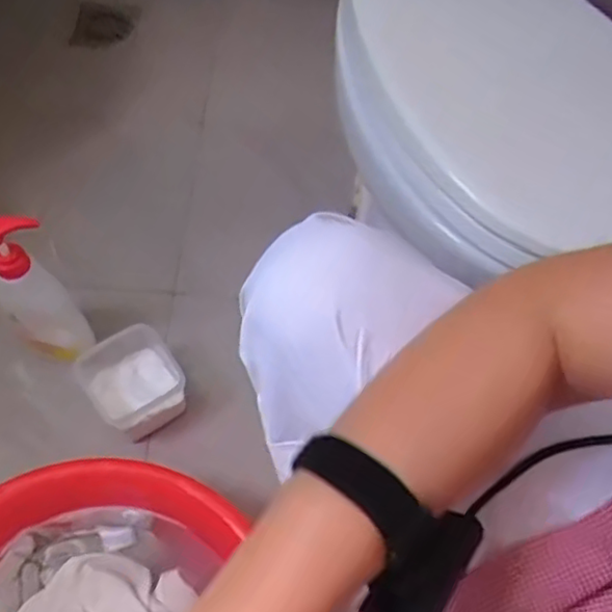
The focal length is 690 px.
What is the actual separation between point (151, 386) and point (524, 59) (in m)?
0.54

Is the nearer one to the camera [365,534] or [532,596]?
[365,534]

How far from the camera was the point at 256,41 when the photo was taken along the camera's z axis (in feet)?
3.83

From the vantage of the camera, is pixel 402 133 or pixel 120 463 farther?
pixel 120 463

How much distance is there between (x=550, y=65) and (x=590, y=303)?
483 millimetres

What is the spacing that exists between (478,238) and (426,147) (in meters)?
0.07

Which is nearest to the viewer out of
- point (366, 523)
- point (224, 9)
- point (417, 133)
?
point (366, 523)

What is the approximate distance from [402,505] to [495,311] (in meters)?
0.10

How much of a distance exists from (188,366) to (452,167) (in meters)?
0.46

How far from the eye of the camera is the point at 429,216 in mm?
542

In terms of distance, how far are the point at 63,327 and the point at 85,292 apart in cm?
13.8

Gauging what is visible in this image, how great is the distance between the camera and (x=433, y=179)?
0.52m

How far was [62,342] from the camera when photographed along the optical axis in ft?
2.70

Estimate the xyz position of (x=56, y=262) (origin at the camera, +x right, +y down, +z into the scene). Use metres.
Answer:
(-0.331, -0.056, 0.919)

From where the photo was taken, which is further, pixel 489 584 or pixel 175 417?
pixel 175 417

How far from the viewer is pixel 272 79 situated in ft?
3.85

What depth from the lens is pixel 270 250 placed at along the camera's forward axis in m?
0.41

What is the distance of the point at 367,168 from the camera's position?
61.7cm

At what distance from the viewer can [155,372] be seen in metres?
0.83

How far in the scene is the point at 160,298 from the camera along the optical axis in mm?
937

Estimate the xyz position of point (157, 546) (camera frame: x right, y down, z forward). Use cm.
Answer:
(-15.7, 25.4, 70.3)

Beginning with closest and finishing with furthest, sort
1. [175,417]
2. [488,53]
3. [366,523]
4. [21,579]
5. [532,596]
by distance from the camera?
[366,523] → [532,596] → [21,579] → [488,53] → [175,417]

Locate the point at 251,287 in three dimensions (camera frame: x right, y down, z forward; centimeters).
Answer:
(-3.2, -1.0, 40.4)
